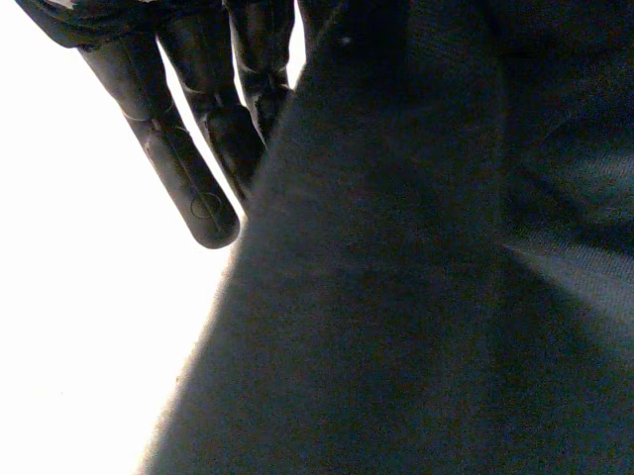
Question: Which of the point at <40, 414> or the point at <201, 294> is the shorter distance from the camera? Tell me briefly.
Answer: Looks like the point at <40, 414>.

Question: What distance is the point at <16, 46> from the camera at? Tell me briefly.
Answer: Maybe 560 mm.

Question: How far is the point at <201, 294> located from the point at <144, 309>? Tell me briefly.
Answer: They're about 76 mm apart.

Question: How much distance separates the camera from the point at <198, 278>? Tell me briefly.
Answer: Roughly 552 mm.

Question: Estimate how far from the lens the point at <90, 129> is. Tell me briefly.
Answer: Roughly 561 mm.

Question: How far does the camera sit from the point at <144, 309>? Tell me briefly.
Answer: Around 511 mm.

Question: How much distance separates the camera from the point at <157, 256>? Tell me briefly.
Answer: 539 mm.

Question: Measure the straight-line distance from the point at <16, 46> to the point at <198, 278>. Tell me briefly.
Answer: My estimate is 431 mm.

